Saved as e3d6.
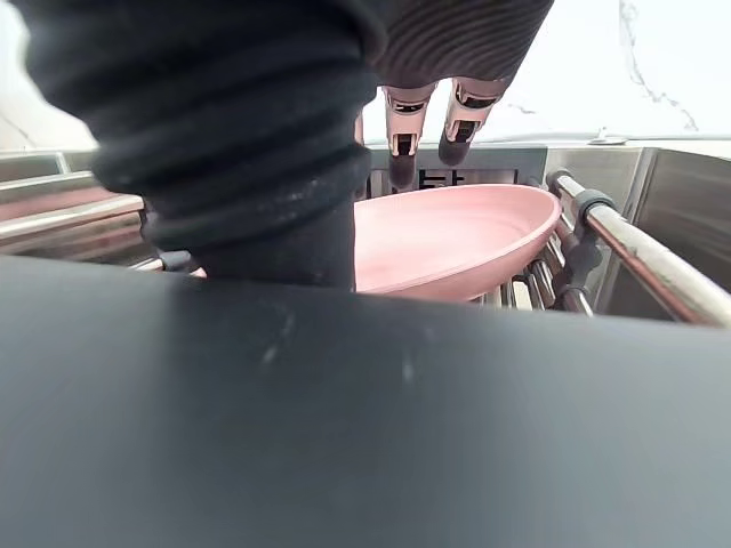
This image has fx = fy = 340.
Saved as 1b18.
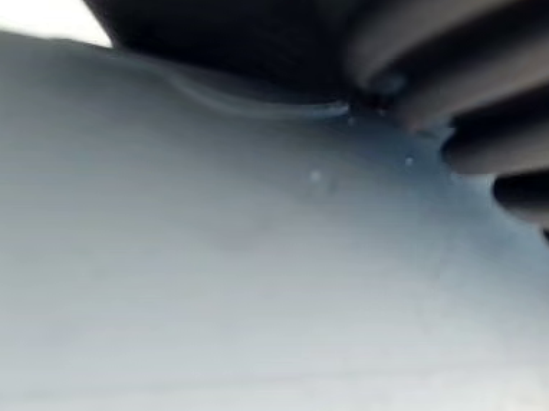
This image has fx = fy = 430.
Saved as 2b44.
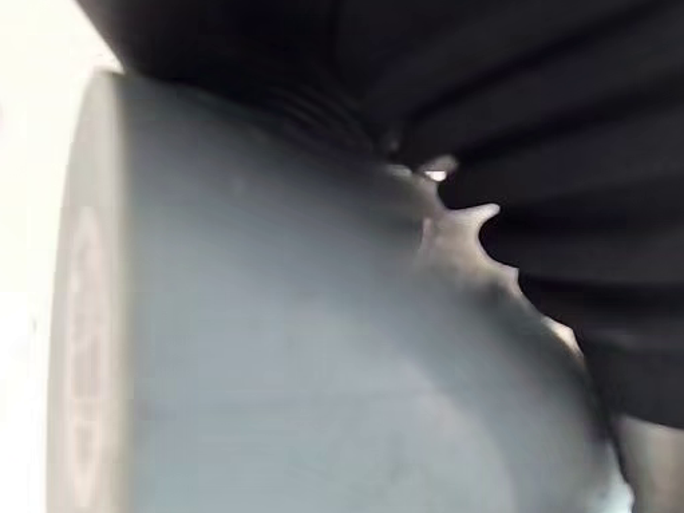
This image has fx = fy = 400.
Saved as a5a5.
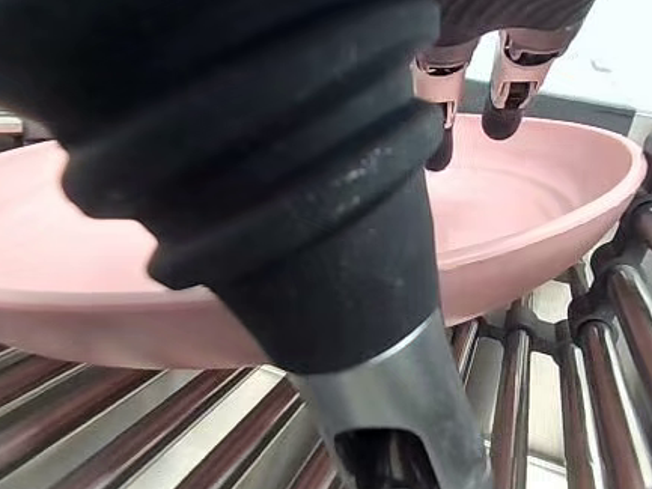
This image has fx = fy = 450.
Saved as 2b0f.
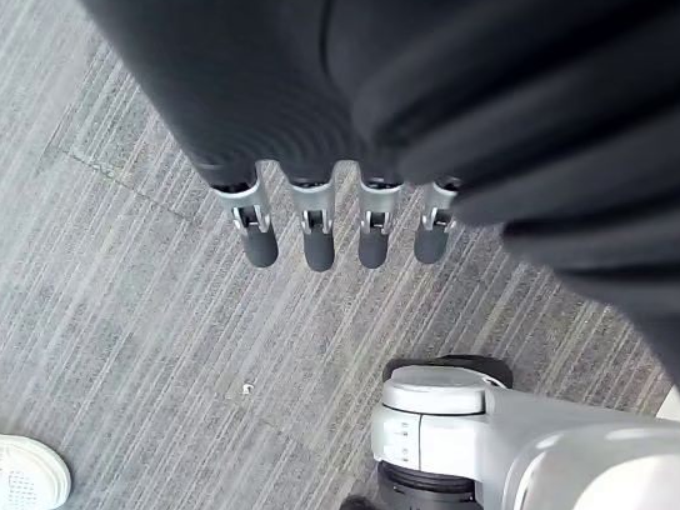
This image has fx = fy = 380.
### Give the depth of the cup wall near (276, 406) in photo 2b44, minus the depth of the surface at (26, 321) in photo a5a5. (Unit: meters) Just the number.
-0.035

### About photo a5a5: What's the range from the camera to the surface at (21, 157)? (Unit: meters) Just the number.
0.208

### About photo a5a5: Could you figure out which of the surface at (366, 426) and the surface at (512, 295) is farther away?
surface at (512, 295)

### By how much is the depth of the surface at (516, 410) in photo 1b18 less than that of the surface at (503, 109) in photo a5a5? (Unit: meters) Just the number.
0.087

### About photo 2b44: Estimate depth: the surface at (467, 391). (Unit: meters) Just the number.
0.067

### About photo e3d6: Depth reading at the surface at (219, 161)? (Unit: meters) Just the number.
0.043

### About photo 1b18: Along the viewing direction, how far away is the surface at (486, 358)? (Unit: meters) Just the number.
0.075

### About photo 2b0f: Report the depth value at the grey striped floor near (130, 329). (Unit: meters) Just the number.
0.611

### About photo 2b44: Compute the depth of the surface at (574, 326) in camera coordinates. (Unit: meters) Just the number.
0.063

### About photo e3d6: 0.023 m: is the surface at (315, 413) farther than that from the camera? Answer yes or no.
Yes

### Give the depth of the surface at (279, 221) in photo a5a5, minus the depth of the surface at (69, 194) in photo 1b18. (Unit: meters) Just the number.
-0.021

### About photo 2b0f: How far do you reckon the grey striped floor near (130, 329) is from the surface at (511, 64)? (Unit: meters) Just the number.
0.668

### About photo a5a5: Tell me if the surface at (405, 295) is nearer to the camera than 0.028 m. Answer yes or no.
No

